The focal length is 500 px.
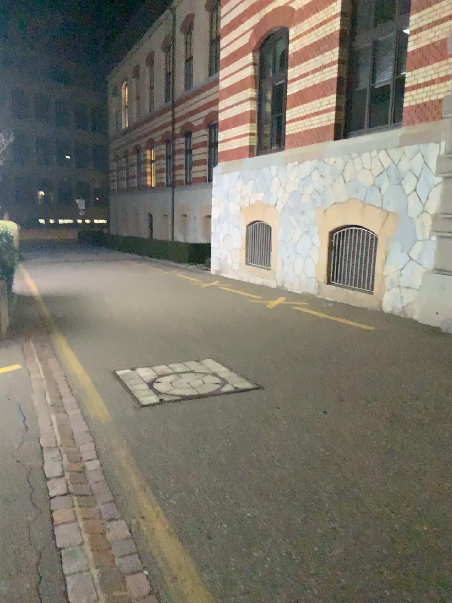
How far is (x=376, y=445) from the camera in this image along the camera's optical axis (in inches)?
130

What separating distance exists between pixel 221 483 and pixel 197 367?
2177 millimetres

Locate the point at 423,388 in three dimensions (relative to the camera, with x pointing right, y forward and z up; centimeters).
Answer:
(171, 433, -81)

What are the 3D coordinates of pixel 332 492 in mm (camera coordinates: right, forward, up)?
(584, 2742, -1078)

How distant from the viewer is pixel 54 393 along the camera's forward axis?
13.9ft

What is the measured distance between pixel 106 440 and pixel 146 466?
1.57 ft

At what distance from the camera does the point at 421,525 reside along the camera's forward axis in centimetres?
244

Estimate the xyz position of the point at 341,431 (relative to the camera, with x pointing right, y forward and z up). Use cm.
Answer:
(82, 353, -96)

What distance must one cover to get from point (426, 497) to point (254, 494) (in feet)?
3.02

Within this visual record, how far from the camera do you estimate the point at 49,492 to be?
2689 millimetres

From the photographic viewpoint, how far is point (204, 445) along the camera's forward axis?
131 inches

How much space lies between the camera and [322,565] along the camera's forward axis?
2.16 metres

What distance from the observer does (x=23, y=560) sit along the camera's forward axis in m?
2.14

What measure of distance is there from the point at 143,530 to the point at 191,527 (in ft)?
0.74

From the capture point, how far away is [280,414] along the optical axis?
384cm

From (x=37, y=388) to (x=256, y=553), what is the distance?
275cm

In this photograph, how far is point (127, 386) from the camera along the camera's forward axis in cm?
447
